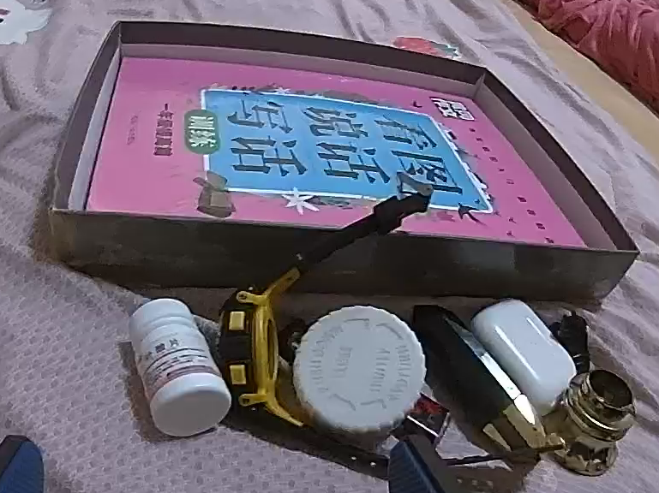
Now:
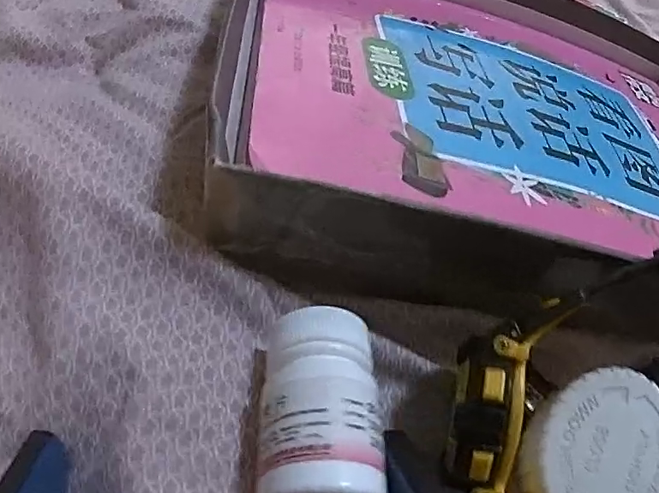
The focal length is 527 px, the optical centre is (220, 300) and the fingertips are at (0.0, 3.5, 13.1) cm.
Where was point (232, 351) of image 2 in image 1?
[76, 323]
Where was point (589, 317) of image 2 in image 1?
[361, 284]
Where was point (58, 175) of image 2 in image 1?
out of view
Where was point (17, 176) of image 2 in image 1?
out of view
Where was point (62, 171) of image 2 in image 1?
out of view
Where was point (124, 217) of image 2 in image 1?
[7, 249]
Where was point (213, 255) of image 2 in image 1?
[62, 266]
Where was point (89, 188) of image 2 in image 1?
out of view
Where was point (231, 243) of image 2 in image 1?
[75, 259]
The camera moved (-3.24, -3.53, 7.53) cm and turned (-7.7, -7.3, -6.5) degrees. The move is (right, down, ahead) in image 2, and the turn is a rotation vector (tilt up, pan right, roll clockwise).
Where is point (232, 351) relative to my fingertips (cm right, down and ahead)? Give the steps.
In image 1: (76, 323)
Lens distortion: small
With the camera's turn undone = (76, 323) rotated by (7.7, 7.3, 6.5) degrees = (148, 240)
Shift in y = 240 - 351 = -111 px
Pixels from centre = 240 - 300 = -60 px
Depth = (focal length * move down - pixels from centre * move ahead) / shift = (527 * (-3.53) - (-60) * 7.53) / (-111) = (-1860.31 - (-451.8)) / (-111) = -1408.51 / (-111) = 12.7 cm
Right of the camera = (x - centre x) * depth / focal length = (232 - 220) * 12.7 / 527 = 0.3 cm
Down from the camera = (y - centre y) * depth / focal length = (351 - 300) * 12.7 / 527 = 1.2 cm
From the fingertips = (right, down, depth) - fingertips = (0.3, 1.2, 12.7) - (0.0, 3.5, 13.1) = (0.3, -2.3, -0.4) cm
Would the fingertips close on that exact spot? no
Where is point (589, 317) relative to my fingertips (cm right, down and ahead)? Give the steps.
In image 1: (361, 284)
Lens distortion: too large to triangulate
Estimated depth: about 14.0 cm
Right of the camera: about 11.9 cm
Down from the camera: about 0.5 cm
From the fingertips = (right, down, depth) - fingertips = (11.9, 0.5, 14.0) - (0.0, 3.5, 13.1) = (11.9, -3.0, 0.9) cm
Would the fingertips close on that exact spot? no
